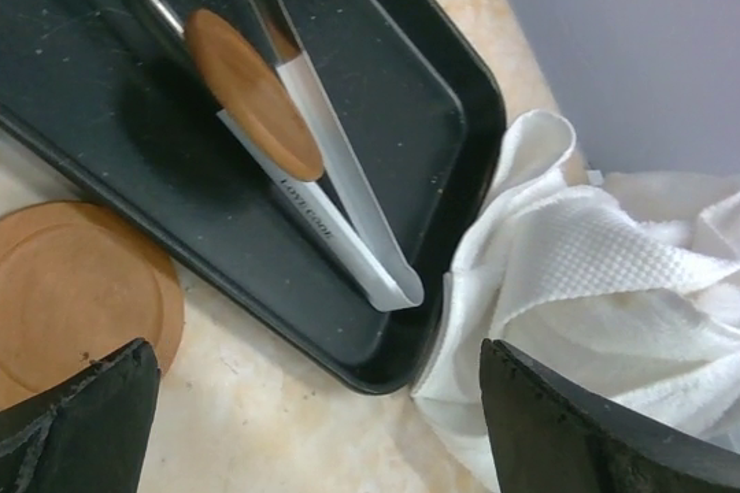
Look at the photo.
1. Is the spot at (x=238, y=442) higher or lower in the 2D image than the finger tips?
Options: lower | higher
lower
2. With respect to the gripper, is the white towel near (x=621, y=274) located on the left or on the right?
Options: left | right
right
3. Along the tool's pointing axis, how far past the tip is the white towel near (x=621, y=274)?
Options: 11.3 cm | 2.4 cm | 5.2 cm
11.3 cm
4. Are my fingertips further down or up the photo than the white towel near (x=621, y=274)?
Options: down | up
down
